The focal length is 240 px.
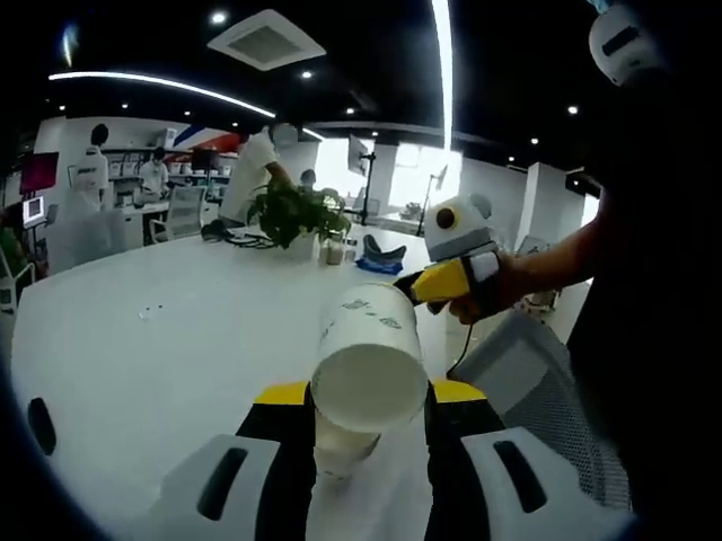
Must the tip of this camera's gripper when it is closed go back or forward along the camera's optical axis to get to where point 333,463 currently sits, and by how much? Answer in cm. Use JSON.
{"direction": "forward", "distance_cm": 2.1}

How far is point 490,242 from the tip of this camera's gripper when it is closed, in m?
0.185

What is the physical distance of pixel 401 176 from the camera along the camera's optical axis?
18.289 ft

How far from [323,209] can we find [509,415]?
811 millimetres

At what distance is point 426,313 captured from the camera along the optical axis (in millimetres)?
610

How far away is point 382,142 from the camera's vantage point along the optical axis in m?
5.546

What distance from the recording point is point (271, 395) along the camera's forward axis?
8.7 centimetres

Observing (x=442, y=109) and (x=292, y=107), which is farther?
(x=292, y=107)

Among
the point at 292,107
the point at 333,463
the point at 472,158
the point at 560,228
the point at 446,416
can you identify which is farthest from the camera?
the point at 472,158

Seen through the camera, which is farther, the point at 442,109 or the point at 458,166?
the point at 458,166

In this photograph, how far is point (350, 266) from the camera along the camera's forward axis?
2.963 feet

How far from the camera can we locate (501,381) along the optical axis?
0.965 feet

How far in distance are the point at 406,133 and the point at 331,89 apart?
2419 millimetres

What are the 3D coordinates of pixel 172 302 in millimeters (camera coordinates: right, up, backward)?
(-457, -78, -422)

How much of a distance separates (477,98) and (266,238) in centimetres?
386.2

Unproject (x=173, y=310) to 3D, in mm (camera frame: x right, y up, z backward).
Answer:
(-428, -91, -397)

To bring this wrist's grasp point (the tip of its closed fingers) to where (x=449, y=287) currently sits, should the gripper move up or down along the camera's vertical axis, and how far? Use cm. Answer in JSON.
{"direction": "up", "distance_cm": 3.6}

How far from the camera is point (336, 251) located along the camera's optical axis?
0.914 meters

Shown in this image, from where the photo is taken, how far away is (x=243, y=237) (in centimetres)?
108.2

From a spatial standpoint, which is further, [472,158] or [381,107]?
[472,158]

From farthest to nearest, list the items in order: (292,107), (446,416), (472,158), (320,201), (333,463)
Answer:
(472,158) > (292,107) > (320,201) > (333,463) > (446,416)

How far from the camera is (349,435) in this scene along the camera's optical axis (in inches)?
5.87

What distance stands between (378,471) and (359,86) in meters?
4.601

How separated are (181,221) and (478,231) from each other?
2542mm

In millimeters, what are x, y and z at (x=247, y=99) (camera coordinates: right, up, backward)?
(-2287, 3281, -3325)

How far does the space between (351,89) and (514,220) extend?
4583mm

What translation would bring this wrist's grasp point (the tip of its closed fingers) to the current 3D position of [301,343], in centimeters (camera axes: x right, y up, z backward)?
(-11.6, -8.5, -29.1)
